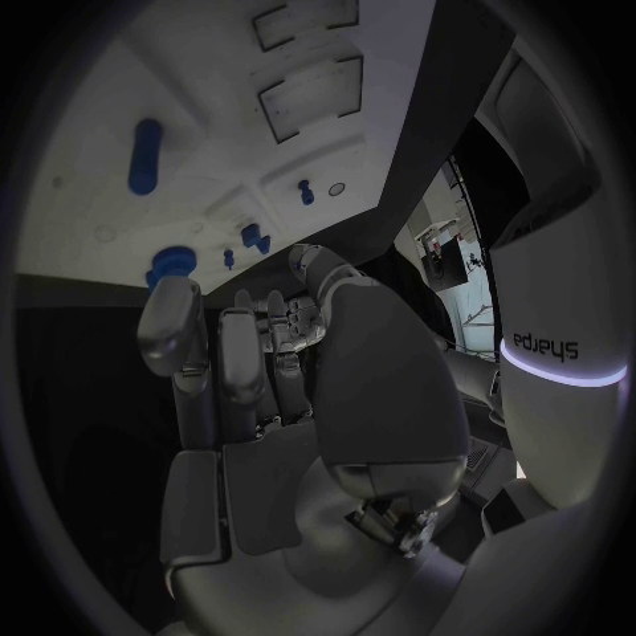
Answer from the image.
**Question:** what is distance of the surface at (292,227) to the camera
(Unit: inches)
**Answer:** 10.2 inches

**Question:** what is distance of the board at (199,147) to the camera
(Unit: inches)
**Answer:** 3.6 inches

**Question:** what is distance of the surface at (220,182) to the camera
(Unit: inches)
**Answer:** 5.2 inches

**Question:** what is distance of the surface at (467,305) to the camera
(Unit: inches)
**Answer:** 119.4 inches

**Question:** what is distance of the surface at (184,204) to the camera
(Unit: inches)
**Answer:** 5.1 inches

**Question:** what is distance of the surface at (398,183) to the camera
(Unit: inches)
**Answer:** 9.6 inches

